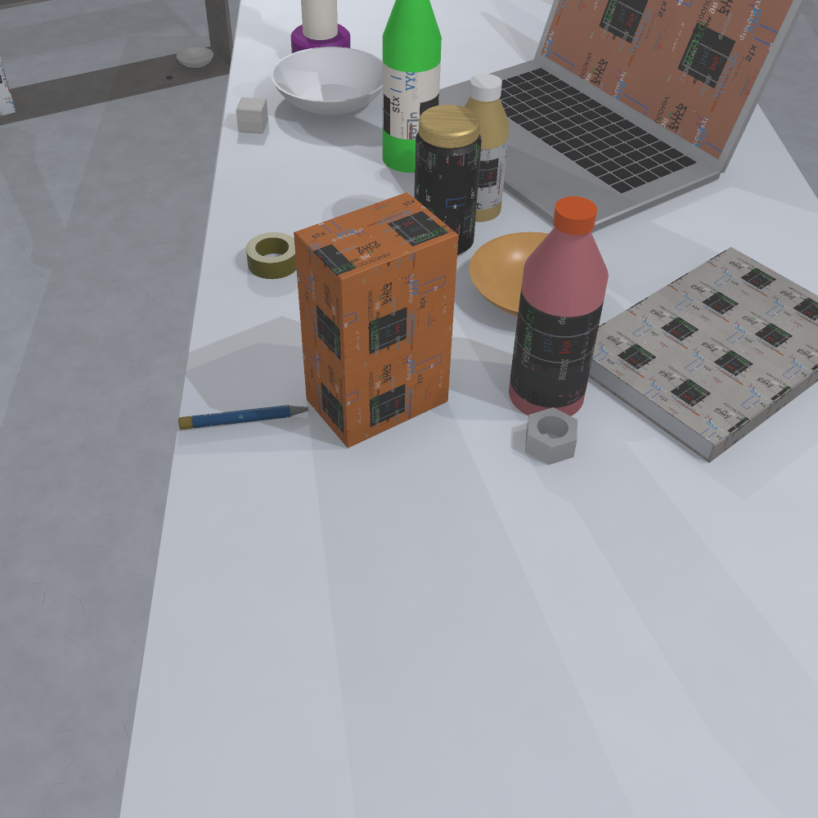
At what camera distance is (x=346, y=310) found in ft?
2.27

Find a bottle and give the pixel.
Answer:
(559, 313)

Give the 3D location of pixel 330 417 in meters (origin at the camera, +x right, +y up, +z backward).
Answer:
(-0.063, -0.007, -0.797)

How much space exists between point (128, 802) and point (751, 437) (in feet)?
1.76

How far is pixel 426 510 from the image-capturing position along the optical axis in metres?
0.75

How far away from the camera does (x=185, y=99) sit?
266.4 cm

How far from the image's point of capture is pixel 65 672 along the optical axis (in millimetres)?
1447

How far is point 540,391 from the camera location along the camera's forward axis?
796 mm

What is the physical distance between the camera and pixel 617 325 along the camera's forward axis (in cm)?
87.3

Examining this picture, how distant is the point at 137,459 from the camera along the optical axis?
1745 mm

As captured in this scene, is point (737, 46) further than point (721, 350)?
Yes

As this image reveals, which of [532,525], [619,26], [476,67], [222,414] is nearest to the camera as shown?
[532,525]

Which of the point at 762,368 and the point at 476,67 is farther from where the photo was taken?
the point at 476,67

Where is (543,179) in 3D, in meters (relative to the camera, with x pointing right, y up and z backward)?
(0.143, 0.243, -1.055)

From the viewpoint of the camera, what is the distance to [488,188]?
0.99 meters

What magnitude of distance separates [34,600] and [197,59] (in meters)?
1.80

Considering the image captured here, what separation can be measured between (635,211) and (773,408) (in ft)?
0.98

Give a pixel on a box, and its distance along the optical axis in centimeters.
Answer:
[376, 315], 71.4 centimeters

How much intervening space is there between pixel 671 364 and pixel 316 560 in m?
0.34
